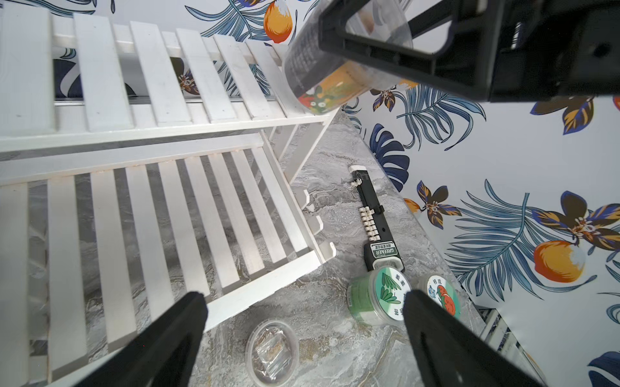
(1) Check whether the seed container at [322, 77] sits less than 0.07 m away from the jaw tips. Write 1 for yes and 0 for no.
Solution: 0
